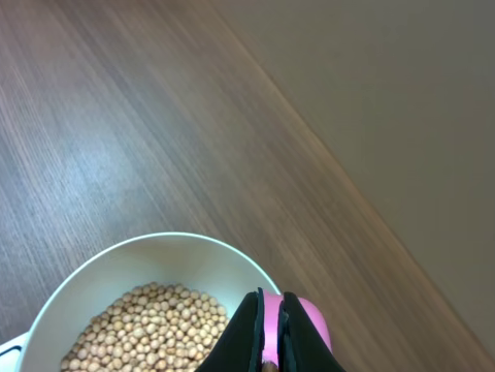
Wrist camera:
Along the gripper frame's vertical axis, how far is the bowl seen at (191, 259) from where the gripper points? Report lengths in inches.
down by 3.7
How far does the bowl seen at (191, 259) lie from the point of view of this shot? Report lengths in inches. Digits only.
10.5
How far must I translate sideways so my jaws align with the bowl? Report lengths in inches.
left by 2.6
